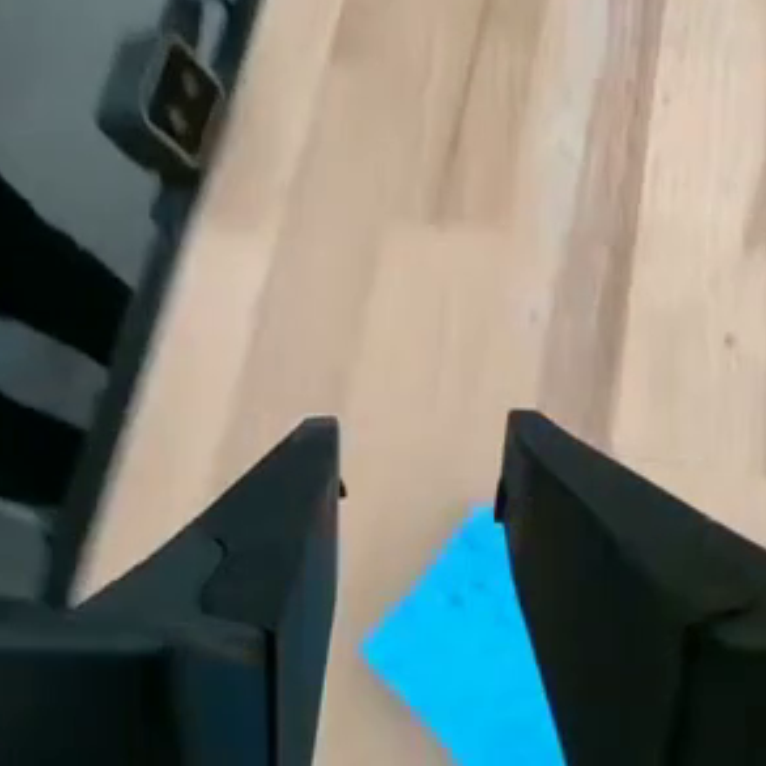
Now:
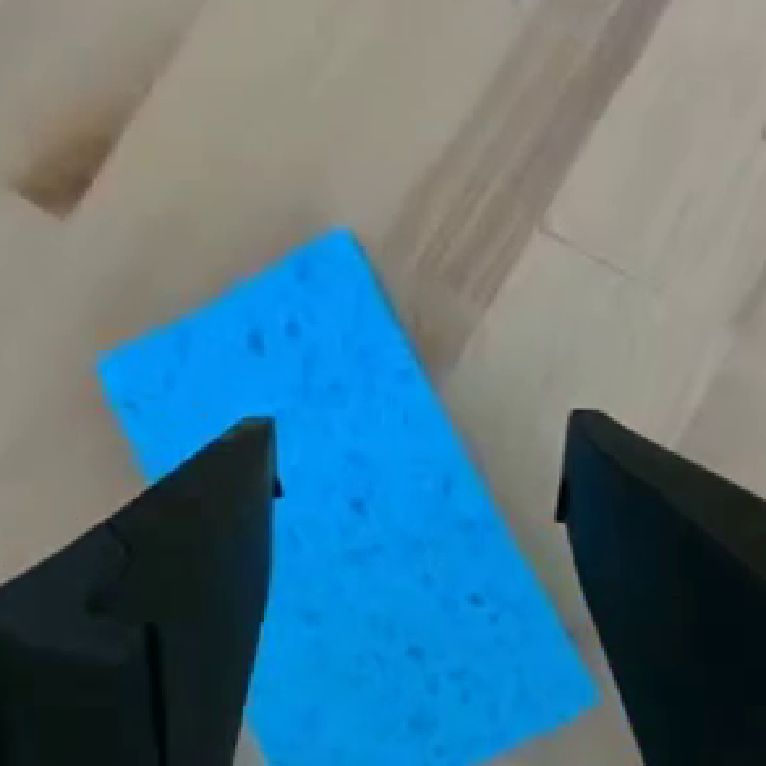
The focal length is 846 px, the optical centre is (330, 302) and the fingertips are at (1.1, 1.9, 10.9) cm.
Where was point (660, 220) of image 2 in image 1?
[687, 422]
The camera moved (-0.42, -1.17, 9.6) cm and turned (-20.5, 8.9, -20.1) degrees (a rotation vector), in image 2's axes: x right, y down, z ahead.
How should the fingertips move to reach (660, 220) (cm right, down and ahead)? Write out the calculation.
Match in image 1: (687, 422)
Lens distortion: small
Corrected for the turn = (687, 422) rotated by (20.5, -8.9, 20.1) degrees = (532, 211)
Disparity in x = 532 - 660 = -128 px
Pixels from centre = 532 - 330 = 202 px
Depth = (focal length * move right - pixels from centre * move ahead) / disparity = (846 * (-0.42) - 202 * 9.6) / (-128) = (-355.32 - 1939.2) / (-128) = -2294.52 / (-128) = 17.9 cm
Right of the camera = (x - centre x) * depth / focal length = (660 - 330) * 17.9 / 846 = 7.0 cm
Down from the camera = (y - centre y) * depth / focal length = (220 - 302) * 17.9 / 846 = -1.7 cm
From the fingertips = (right, down, depth) - fingertips = (7.0, -1.7, 17.9) - (1.1, 1.9, 10.9) = (5.9, -3.6, 7.0) cm
Between the fingers? no
